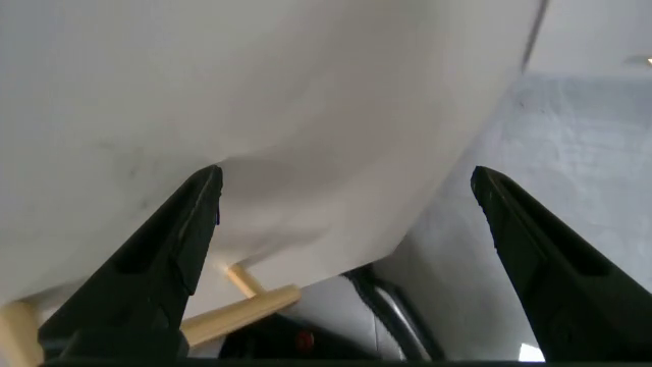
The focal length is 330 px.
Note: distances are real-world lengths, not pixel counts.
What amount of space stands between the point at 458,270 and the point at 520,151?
0.893 ft

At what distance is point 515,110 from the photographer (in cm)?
68.0

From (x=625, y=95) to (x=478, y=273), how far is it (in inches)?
16.86

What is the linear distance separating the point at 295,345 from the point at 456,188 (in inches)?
17.60

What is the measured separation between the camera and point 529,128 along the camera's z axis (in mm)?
668

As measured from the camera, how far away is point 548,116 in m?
0.66

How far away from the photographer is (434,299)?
70.3 centimetres

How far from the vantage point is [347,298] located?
1.721 ft

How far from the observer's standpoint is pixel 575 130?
63.7 centimetres

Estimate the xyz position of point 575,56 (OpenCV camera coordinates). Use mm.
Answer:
(394, -198, 519)

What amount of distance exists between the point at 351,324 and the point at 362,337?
25 millimetres

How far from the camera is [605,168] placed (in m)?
0.61

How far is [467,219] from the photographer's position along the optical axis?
2.262ft

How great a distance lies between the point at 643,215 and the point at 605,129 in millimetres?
165

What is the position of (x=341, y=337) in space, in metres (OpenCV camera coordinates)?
(0.028, 0.247, 0.528)

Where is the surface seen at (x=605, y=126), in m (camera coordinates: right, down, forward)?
(0.527, -0.104, 0.619)

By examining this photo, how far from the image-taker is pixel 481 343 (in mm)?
663

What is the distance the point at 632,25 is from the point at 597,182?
0.30 m
